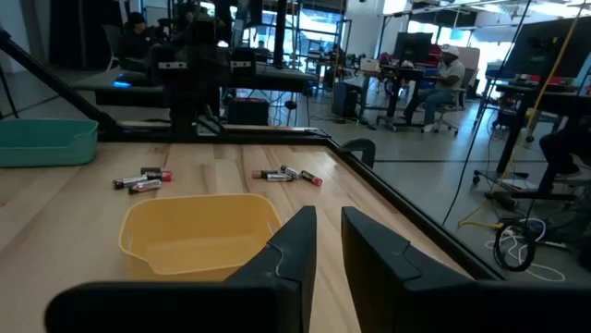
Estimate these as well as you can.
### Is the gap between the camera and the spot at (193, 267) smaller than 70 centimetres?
yes

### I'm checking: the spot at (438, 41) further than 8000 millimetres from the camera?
no

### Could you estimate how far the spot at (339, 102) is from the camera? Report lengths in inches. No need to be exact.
201

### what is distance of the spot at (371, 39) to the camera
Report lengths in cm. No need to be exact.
520

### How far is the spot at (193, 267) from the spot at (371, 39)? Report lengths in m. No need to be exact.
5.60

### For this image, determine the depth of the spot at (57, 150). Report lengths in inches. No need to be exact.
20

